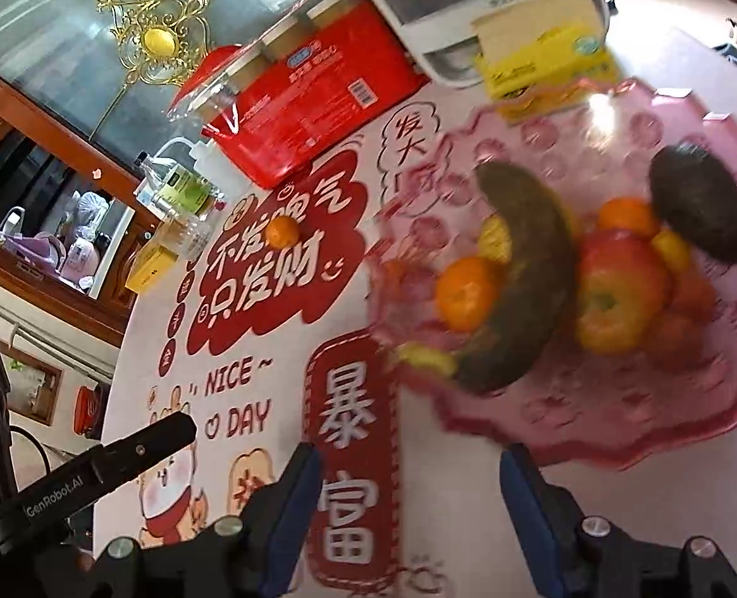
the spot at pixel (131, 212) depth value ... 162 cm
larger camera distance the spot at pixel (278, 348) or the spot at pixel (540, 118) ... the spot at pixel (278, 348)
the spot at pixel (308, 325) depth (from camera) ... 38 cm
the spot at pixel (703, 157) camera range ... 14 cm
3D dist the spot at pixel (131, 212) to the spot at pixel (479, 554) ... 199 cm
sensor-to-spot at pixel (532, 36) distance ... 30 cm
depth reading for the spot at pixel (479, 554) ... 19 cm
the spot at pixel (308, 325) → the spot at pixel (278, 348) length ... 4 cm
